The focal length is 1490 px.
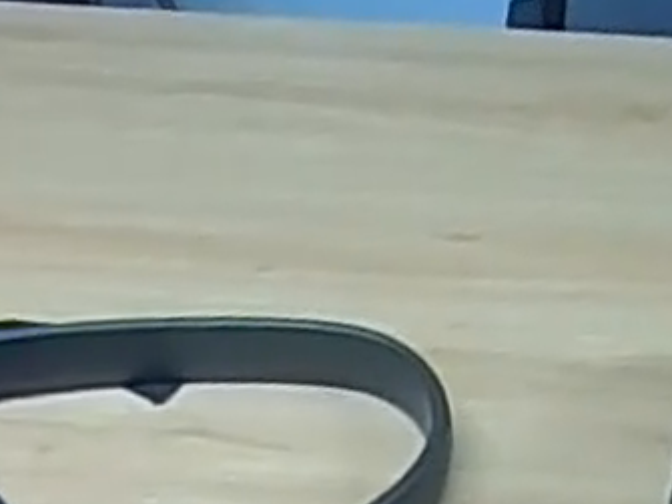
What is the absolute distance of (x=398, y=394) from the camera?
86.9 cm

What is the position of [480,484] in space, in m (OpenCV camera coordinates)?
(0.083, 0.134, 0.850)

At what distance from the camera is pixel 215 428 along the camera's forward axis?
0.90 m

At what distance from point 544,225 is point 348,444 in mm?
251

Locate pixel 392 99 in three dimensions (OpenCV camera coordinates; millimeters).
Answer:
(43, -115, 1129)

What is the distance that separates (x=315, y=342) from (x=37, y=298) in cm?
22.0

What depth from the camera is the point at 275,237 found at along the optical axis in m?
1.05

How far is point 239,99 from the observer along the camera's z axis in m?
1.12

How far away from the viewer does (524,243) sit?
40.41 inches

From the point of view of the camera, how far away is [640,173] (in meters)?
1.08

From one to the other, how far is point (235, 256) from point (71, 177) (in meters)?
0.15

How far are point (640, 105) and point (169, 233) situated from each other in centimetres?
37.3

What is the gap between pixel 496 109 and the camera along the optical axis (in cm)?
114.2

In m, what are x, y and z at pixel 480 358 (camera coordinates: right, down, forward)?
(0.092, 0.067, 0.937)

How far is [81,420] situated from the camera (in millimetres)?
914

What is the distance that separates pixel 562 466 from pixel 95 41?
0.52 meters

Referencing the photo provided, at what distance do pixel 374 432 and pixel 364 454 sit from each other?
15 millimetres

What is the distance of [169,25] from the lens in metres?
1.18
